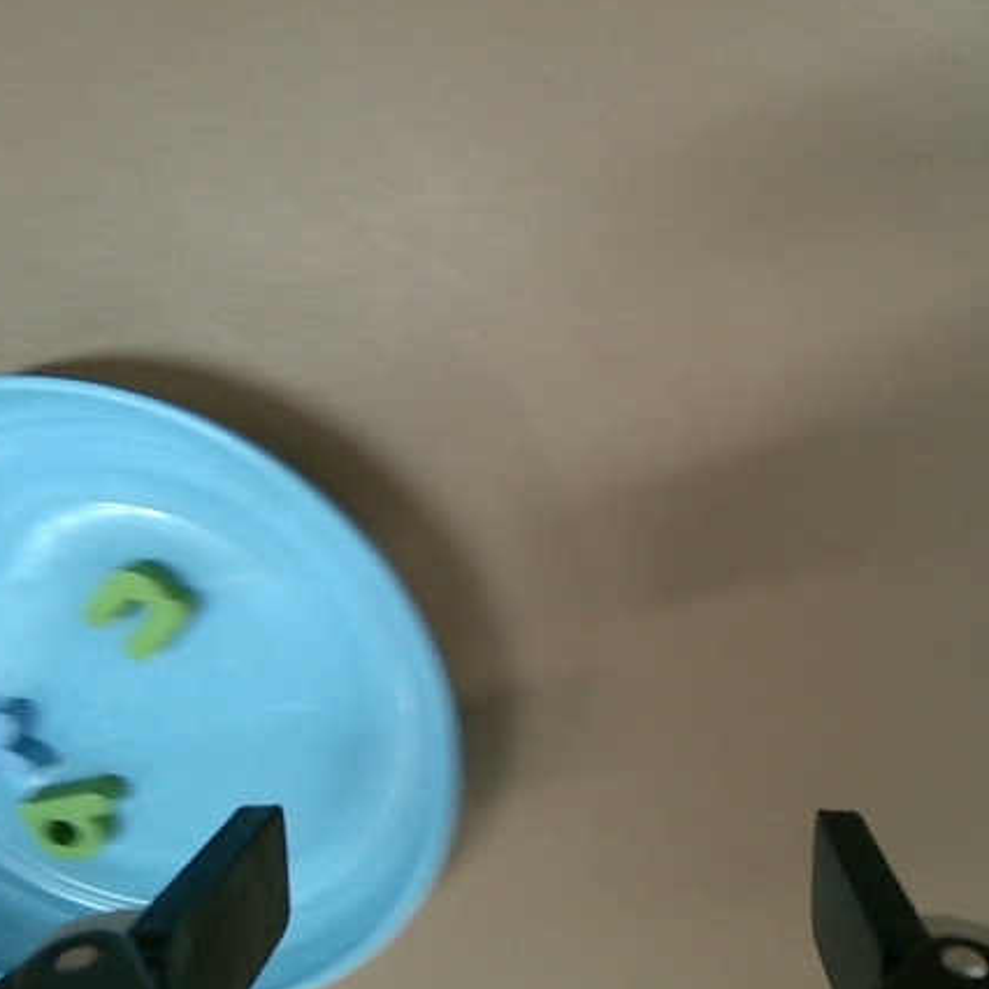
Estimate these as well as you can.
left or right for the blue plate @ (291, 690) left
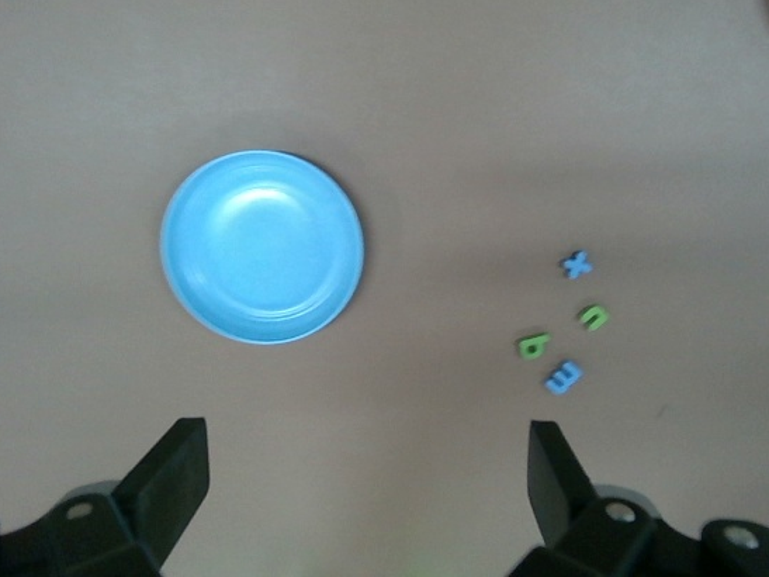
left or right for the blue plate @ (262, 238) left
